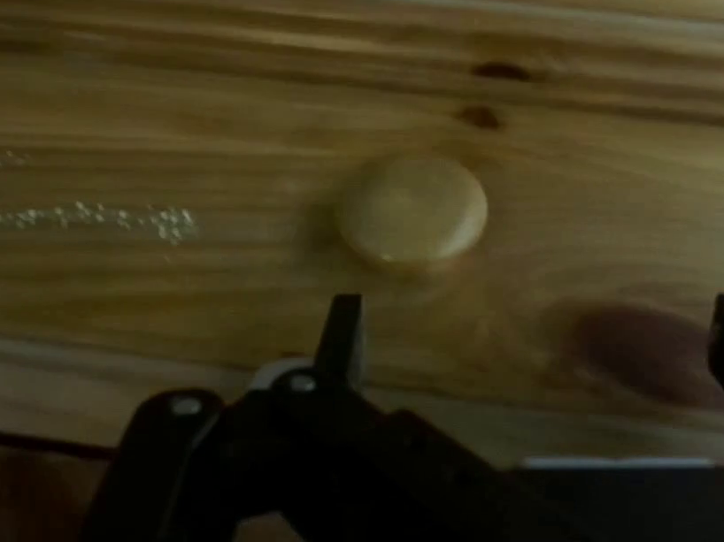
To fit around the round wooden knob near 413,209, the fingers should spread 4.6 centimetres.
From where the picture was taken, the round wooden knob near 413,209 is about 19.1 centimetres away.
